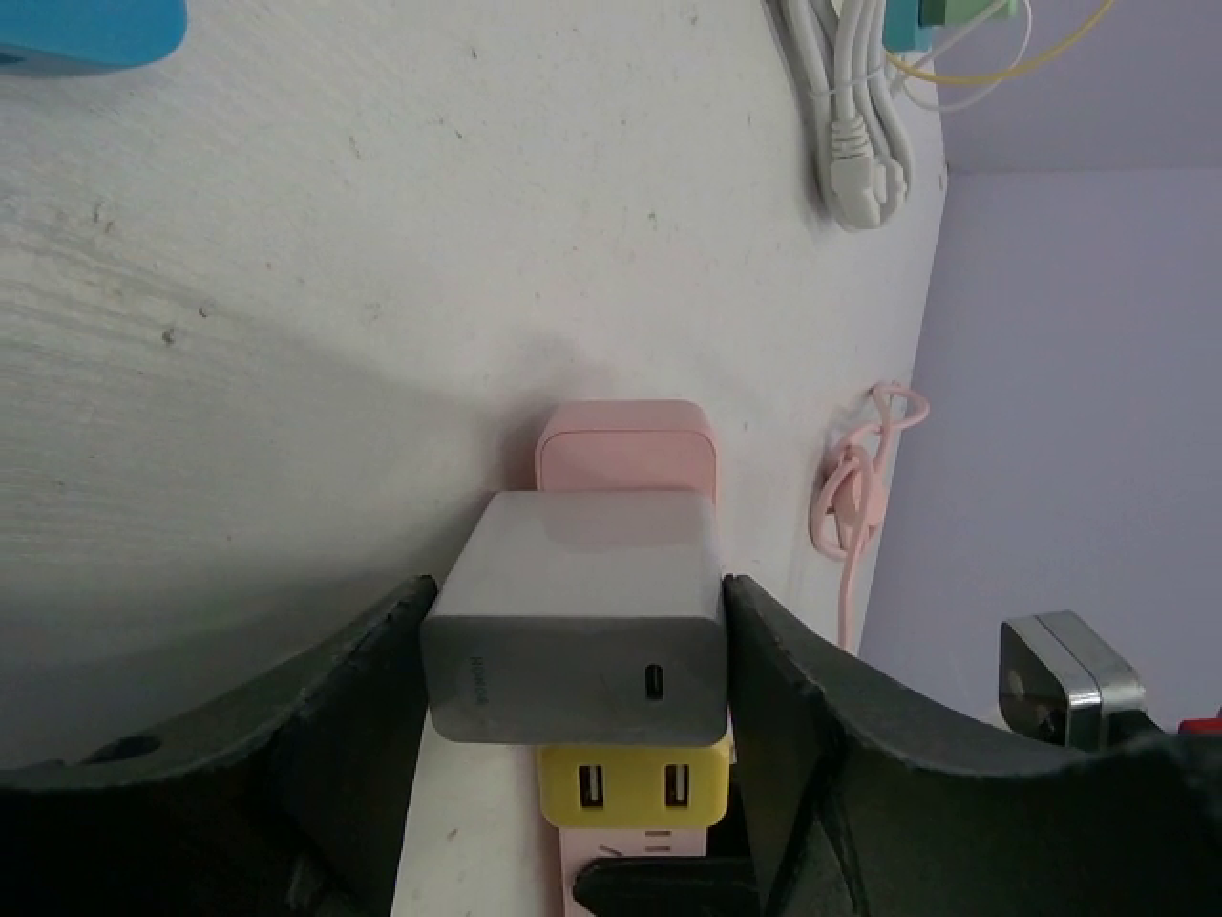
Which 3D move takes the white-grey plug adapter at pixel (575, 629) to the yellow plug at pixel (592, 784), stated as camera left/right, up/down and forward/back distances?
right: 0.1 centimetres / down: 4.4 centimetres / forward: 4.1 centimetres

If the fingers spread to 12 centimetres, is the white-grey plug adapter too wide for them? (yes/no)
no

